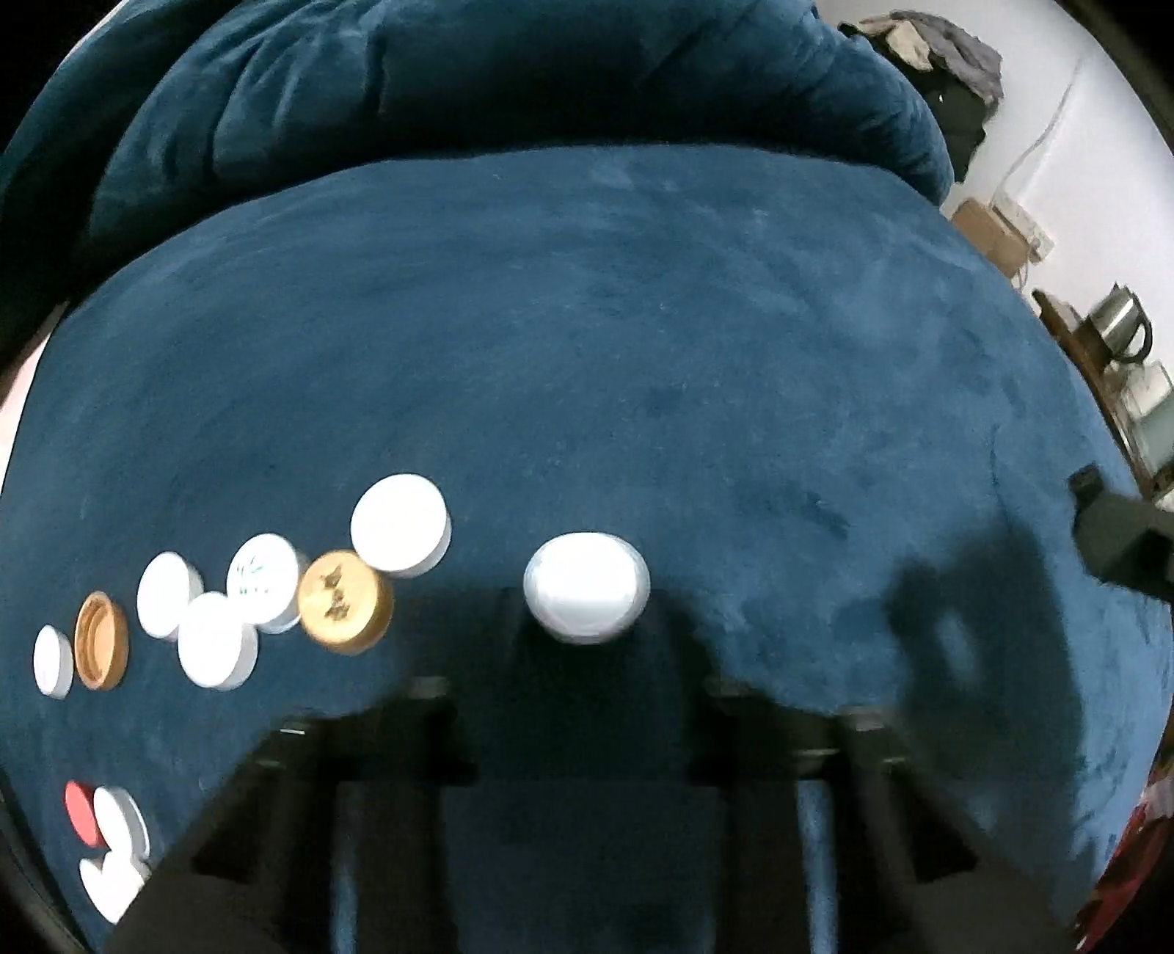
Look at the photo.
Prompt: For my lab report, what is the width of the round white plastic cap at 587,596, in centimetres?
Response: 3.4 centimetres

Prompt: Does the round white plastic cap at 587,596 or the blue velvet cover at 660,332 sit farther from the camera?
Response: The blue velvet cover

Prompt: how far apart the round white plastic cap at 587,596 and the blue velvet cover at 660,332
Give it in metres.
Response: 0.121 metres

